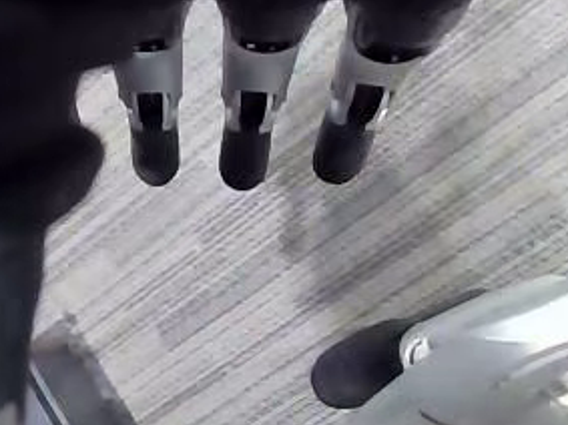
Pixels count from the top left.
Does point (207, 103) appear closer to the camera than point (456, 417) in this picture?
No

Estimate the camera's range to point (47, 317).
0.605 metres

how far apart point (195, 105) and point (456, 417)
0.465 metres

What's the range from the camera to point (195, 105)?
0.619 metres

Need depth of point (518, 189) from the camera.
0.589 metres

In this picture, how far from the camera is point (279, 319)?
0.589 metres

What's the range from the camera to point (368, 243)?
0.593 metres

